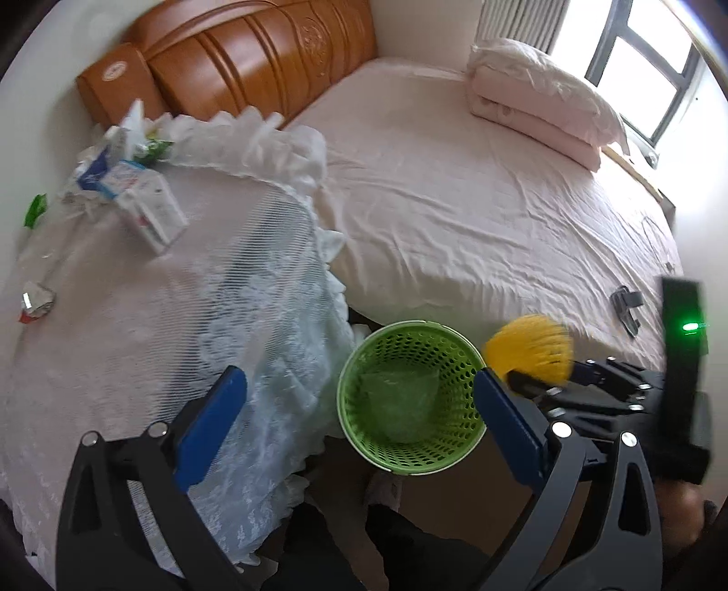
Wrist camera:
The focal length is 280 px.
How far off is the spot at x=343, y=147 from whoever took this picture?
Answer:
28.6 inches
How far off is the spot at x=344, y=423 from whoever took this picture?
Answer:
16.0 inches
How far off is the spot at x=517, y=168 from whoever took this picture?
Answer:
29.4 inches
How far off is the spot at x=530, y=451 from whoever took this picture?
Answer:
2.5 inches
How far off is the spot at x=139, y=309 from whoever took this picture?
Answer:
7.1 inches
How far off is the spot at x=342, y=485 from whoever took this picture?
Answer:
31.0 inches
